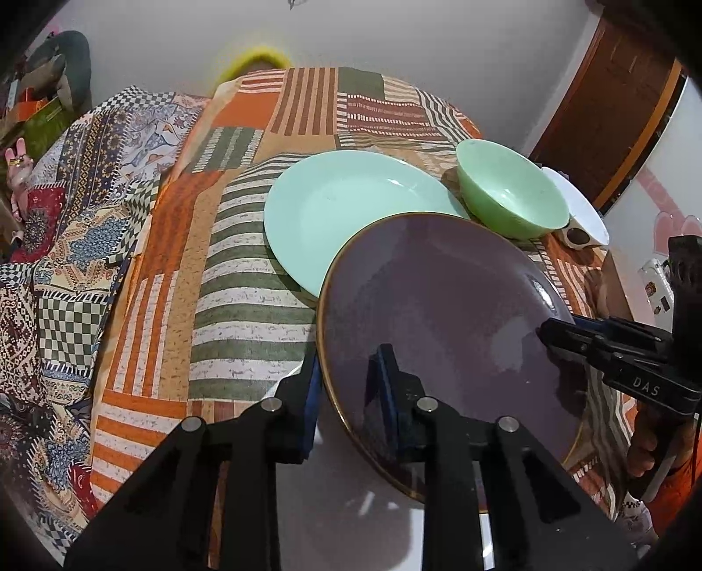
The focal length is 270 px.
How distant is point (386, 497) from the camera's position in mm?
117

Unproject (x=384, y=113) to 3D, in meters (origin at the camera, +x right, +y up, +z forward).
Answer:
(0.068, 0.360, 0.488)

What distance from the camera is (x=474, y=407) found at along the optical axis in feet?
0.40

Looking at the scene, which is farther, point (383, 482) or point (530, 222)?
point (530, 222)

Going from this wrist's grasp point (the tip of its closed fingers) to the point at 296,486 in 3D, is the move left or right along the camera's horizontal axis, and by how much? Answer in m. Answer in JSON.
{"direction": "left", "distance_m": 0.030}

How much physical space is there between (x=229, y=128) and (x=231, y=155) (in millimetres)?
86

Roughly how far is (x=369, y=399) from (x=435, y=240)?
0.368 feet

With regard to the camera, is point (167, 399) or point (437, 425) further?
point (167, 399)

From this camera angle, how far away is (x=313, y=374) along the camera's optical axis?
9.7 centimetres

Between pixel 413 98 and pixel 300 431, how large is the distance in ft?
2.21

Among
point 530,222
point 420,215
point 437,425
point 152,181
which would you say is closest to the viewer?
point 437,425

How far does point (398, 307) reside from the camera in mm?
145

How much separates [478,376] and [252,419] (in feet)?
0.40

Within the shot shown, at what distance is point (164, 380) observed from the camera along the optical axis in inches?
5.99

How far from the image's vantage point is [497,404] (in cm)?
12.5

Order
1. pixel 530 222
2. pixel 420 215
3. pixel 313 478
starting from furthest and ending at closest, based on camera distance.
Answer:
pixel 530 222 > pixel 420 215 > pixel 313 478

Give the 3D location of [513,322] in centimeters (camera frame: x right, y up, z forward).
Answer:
(11.1, -2.7, 16.1)

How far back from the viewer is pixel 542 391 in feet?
0.43

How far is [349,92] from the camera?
485 mm

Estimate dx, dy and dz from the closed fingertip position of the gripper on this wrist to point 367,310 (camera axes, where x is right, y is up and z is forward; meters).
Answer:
(0.008, 0.021, 0.005)

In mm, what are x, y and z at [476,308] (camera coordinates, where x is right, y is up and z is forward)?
(80, -16, 160)

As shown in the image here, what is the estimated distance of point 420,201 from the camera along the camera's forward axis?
9.88 inches

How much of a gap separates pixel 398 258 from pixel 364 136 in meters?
0.30

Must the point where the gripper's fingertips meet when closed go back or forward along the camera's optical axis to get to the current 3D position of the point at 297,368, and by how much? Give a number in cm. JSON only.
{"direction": "forward", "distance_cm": 2.1}

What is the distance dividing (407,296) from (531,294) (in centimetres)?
10.9

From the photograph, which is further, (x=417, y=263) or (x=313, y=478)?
(x=417, y=263)

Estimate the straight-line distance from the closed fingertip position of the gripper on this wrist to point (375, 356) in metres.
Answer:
0.01
